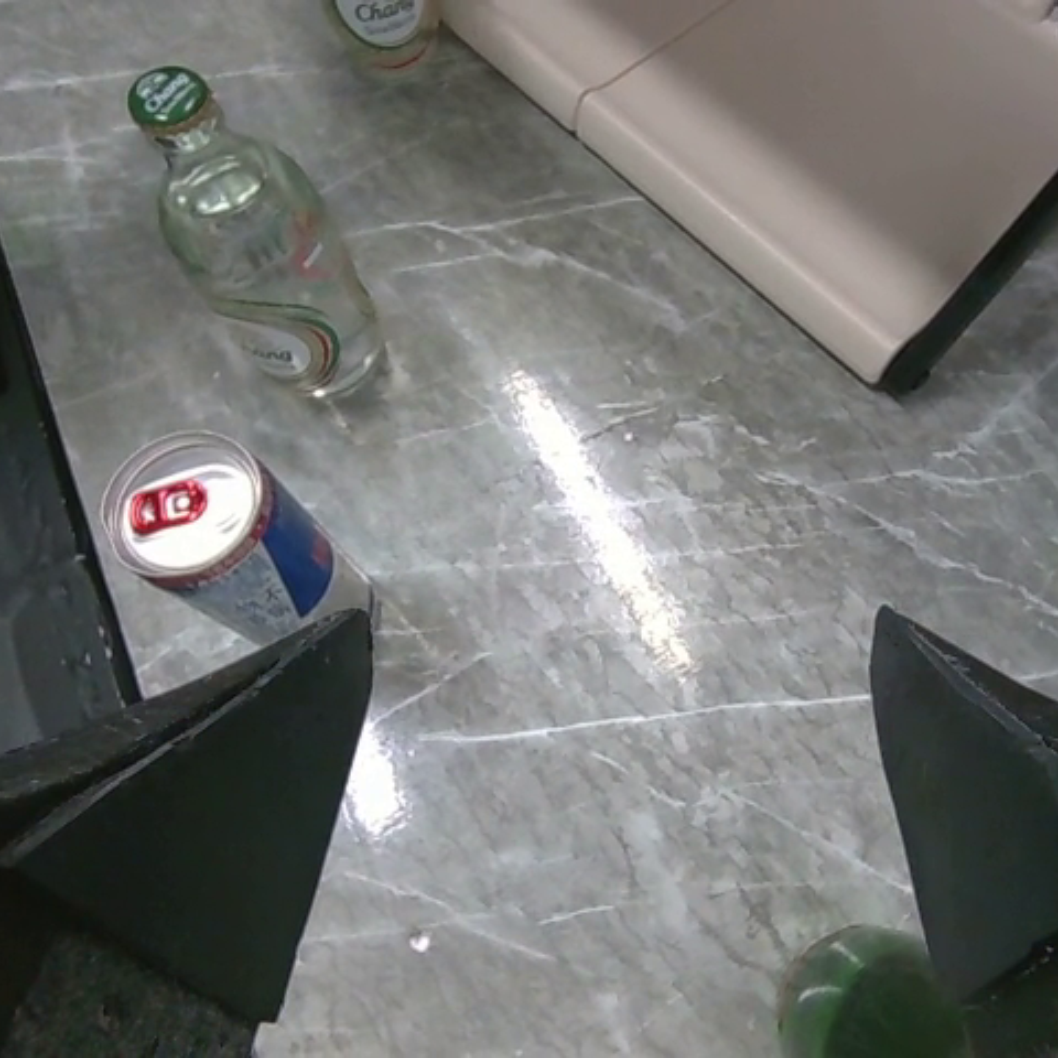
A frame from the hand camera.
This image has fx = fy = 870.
The true width of the green cap is 27 mm.
